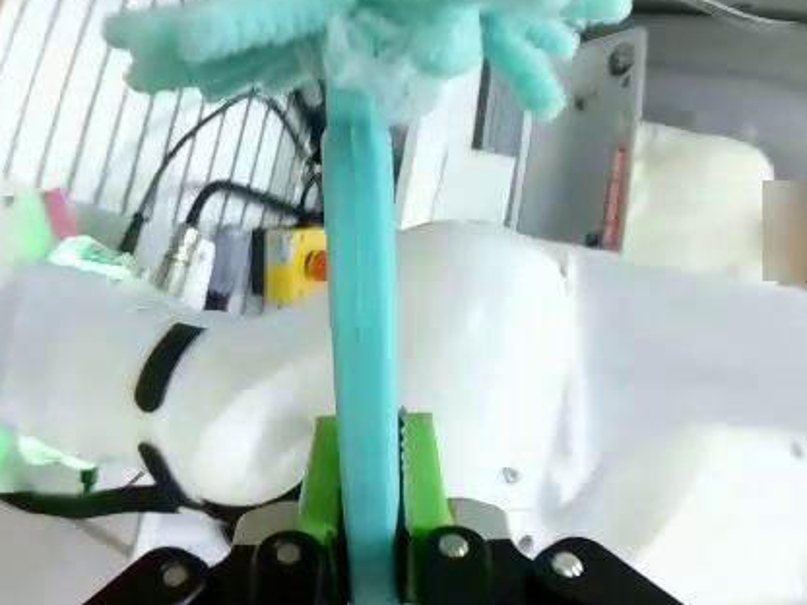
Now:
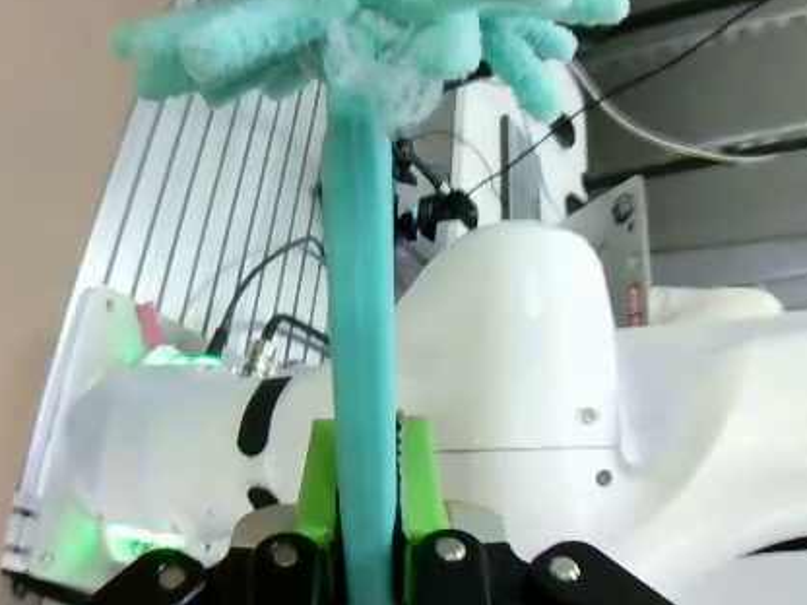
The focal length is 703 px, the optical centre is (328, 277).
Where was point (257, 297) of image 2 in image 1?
[187, 164]
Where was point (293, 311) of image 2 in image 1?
[230, 175]
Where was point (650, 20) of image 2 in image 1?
out of view
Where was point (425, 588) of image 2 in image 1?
on the gripper
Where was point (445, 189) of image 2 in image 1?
hidden
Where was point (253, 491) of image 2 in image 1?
[143, 447]
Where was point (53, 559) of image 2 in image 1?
out of view
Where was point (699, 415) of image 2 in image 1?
[628, 508]
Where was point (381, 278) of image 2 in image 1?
moved
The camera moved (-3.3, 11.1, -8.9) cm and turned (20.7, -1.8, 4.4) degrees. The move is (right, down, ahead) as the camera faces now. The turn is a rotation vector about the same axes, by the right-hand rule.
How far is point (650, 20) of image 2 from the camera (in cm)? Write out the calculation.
In image 1: out of view, so can't triangulate
Depth ≈ 57.6 cm
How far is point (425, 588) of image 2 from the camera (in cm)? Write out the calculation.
In image 1: it moves with the camera, so can't triangulate
Depth ≈ 9.6 cm
